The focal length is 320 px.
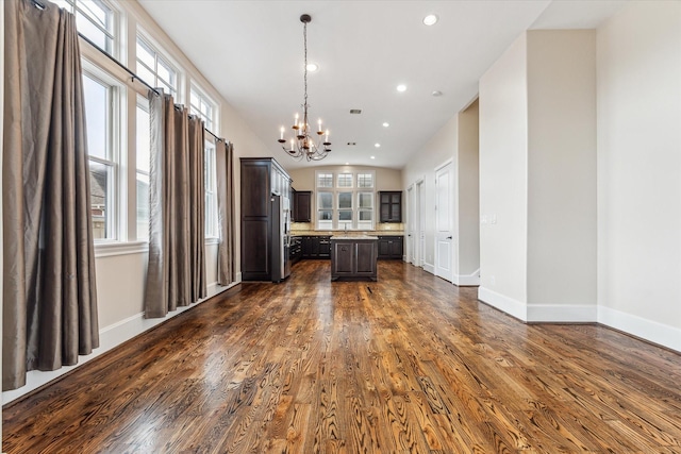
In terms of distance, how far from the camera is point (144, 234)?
329 centimetres

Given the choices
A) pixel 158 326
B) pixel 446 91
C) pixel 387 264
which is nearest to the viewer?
pixel 158 326

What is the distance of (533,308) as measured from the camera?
3486mm

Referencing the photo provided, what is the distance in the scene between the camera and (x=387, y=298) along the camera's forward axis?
15.5ft

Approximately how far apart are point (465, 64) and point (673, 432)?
4.08 metres

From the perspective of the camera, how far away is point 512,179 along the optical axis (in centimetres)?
376

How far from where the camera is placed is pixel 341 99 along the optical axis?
534 cm

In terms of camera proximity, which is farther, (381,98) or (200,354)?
(381,98)

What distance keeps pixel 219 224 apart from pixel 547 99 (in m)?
4.53

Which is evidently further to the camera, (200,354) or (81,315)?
(200,354)

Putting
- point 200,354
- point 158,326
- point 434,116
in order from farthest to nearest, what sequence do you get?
point 434,116 → point 158,326 → point 200,354

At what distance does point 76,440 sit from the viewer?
1.53 metres

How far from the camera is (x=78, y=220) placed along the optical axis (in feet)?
7.18

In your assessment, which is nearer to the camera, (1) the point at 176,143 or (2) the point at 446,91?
(1) the point at 176,143

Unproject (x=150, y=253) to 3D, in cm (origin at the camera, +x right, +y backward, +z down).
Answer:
(-186, -318, 26)

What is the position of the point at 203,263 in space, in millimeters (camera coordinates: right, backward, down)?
(-1717, -4078, 454)

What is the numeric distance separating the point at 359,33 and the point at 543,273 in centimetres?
329

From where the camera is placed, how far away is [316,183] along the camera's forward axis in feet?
38.0

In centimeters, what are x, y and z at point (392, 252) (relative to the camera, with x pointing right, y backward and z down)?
(177, -1116, 88)

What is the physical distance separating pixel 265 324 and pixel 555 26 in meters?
4.37

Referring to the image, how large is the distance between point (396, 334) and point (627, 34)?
361cm

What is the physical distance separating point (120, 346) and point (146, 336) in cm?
27

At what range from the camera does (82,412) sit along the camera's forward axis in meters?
1.77
